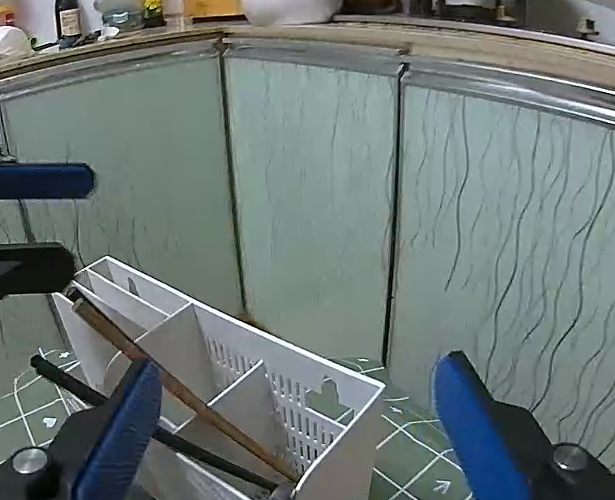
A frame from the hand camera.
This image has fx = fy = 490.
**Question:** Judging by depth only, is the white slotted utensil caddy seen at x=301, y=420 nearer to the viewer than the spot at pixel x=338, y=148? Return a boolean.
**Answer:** True

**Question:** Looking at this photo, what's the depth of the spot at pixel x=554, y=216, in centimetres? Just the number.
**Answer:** 49.4

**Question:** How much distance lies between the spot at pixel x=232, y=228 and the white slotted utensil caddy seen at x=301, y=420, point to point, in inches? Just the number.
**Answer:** 33.0

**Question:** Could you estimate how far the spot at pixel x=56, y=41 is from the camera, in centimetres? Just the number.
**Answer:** 113.2

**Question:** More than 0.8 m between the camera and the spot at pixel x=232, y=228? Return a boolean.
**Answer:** True

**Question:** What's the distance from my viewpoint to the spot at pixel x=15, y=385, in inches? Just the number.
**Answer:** 18.8

